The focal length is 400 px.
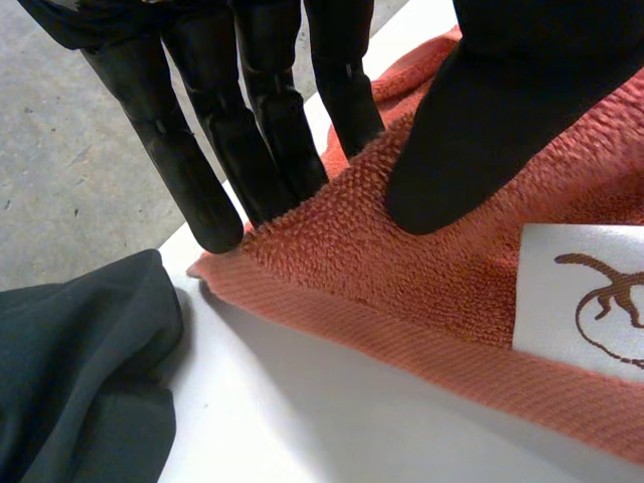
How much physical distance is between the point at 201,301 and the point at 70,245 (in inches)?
12.60

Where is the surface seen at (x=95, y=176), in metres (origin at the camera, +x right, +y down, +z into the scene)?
(-0.281, -0.084, 0.484)

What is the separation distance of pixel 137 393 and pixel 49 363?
0.132 feet

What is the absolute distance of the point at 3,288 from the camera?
17.50 inches

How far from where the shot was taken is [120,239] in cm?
50.4

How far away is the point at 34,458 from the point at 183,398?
0.059 m

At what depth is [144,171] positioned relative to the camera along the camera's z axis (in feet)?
1.685

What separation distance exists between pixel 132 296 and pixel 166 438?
0.082 m

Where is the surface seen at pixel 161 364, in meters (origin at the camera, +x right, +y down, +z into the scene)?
(-0.091, 0.068, 0.223)

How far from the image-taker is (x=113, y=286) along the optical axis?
220mm

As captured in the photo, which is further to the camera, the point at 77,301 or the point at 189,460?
the point at 77,301

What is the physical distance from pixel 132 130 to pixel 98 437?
440mm

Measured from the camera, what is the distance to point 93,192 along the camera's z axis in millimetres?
484

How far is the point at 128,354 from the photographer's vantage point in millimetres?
185

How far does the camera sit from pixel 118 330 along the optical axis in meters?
0.191

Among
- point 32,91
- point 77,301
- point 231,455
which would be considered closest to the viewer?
point 231,455

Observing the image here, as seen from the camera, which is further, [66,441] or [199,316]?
[199,316]

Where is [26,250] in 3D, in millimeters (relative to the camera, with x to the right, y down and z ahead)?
(-343, 6, 453)

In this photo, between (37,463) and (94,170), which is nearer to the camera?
(37,463)

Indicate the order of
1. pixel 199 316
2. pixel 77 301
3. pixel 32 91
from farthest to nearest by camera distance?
1. pixel 32 91
2. pixel 199 316
3. pixel 77 301

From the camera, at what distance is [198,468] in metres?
0.150

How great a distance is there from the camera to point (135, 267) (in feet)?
0.795

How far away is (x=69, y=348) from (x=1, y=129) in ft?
1.266
